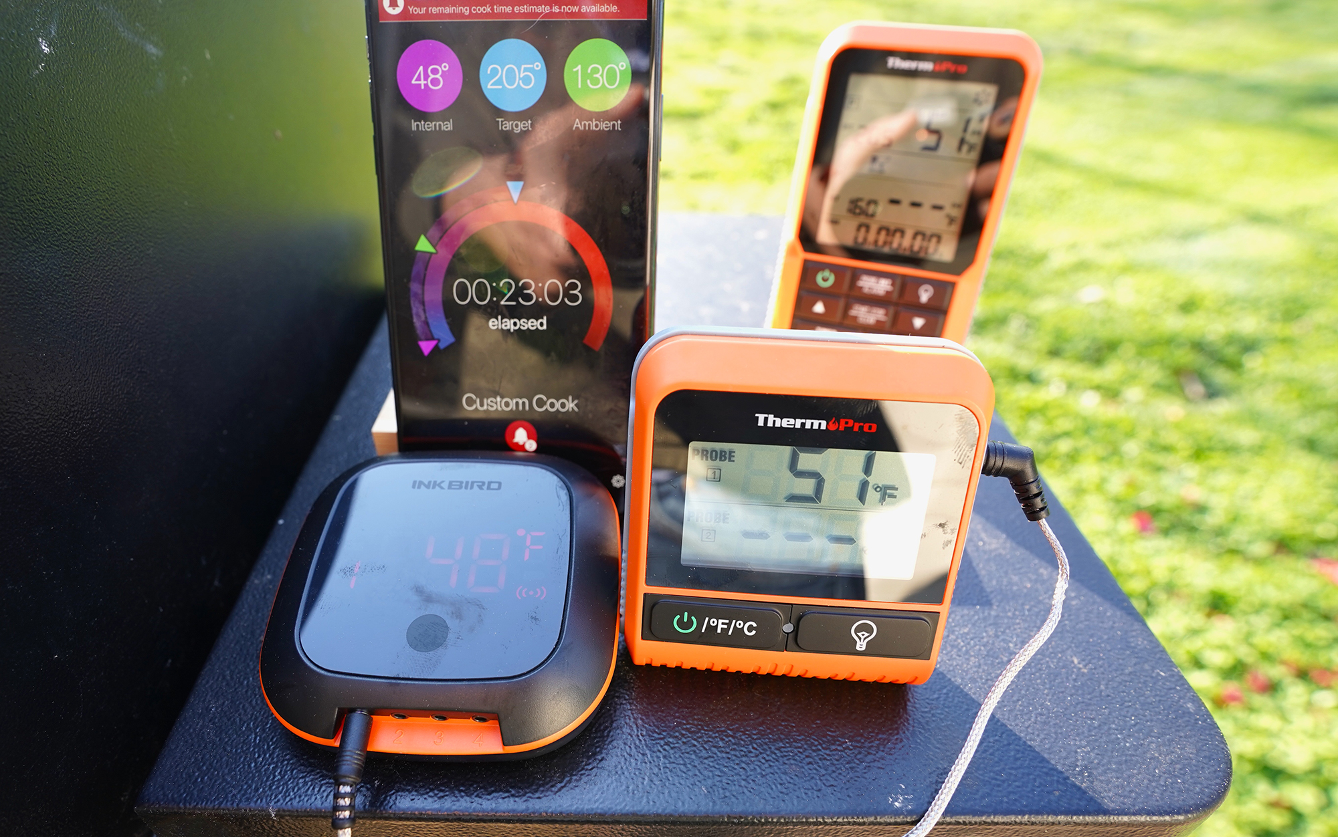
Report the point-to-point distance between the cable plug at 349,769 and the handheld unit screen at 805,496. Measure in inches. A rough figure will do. roughly 4 inches
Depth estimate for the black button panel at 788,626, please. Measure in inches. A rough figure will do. roughly 9 inches
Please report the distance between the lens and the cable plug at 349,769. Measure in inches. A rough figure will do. roughly 8 inches
